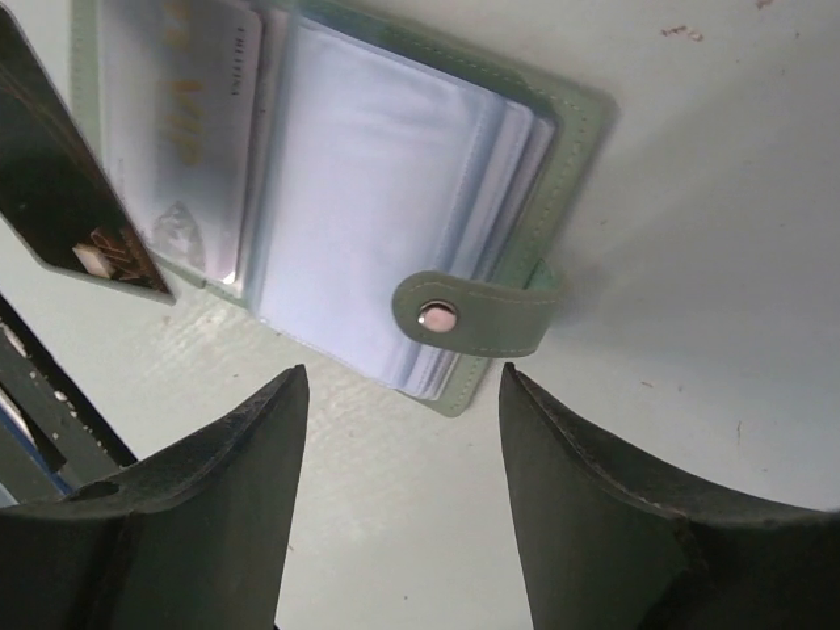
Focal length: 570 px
Q1. Which side of the image has the pale VIP card at pixel (180, 45) in it, right or left?
A1. left

Q2. If the black VIP credit card at pixel (15, 141) is dragged toward the pale VIP card at pixel (180, 45), which side of the black VIP credit card at pixel (15, 141) leads, left or right?
A2. right

